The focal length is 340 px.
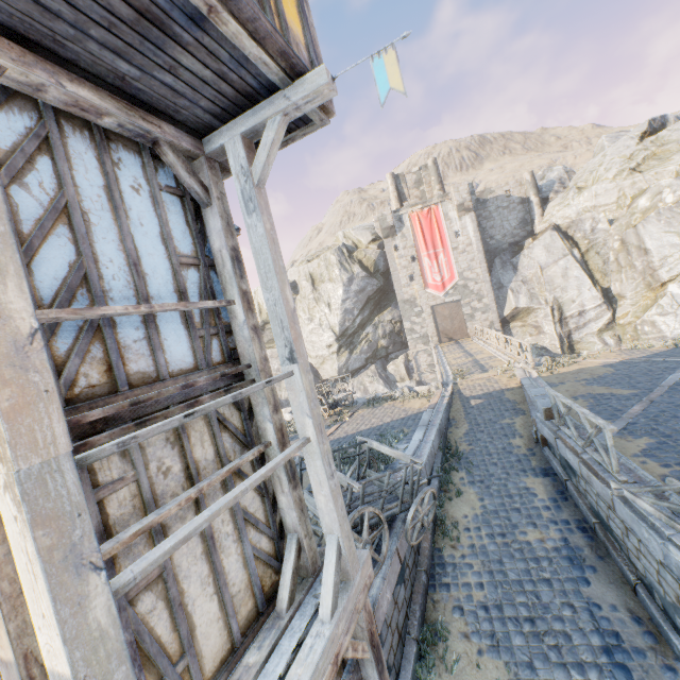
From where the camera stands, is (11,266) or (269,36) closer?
(11,266)

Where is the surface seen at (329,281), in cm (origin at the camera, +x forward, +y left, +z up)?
(3784, 112, 656)

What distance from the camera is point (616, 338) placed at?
89.5 ft

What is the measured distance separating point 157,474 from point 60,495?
1607 mm

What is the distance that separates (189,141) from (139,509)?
4073 mm

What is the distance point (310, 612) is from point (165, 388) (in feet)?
10.3

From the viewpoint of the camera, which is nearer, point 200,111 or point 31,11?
point 31,11

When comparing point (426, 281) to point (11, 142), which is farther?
point (426, 281)

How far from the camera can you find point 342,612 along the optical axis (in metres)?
3.89

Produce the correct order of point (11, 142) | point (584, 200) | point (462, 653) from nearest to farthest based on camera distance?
point (11, 142), point (462, 653), point (584, 200)

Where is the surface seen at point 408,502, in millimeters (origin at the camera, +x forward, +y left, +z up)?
(6953, -1401, -3314)

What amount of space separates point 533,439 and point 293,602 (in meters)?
10.0

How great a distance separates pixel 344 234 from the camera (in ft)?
133

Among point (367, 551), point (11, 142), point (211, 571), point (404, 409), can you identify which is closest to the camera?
point (11, 142)

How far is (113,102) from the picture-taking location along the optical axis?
3.28 m

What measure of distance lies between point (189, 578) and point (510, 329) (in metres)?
35.5

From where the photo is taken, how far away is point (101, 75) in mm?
3102

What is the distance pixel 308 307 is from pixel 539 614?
1367 inches

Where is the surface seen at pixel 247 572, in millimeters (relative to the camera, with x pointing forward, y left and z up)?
(4035, 1103, -2755)

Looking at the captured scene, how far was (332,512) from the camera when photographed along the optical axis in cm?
425

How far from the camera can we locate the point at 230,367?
14.5 ft

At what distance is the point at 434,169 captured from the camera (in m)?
37.7

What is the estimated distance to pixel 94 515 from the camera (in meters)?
2.74
